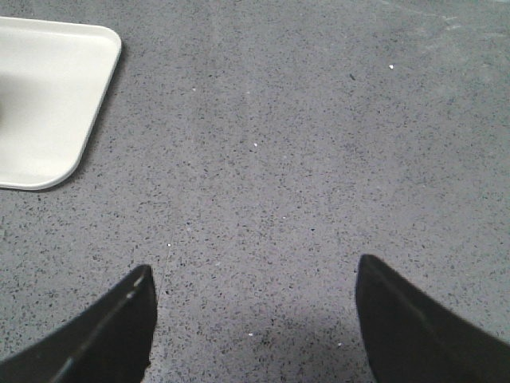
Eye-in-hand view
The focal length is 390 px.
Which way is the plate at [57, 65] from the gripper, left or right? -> I'd say left.
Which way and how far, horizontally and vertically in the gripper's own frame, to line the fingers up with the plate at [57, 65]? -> Go 0.216 meters to the left and 0.039 meters up.
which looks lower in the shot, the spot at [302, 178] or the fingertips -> The fingertips are lower in the shot.
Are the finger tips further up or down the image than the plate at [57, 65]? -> The finger tips are further down in the image.
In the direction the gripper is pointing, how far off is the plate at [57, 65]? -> 0.345 meters ahead.
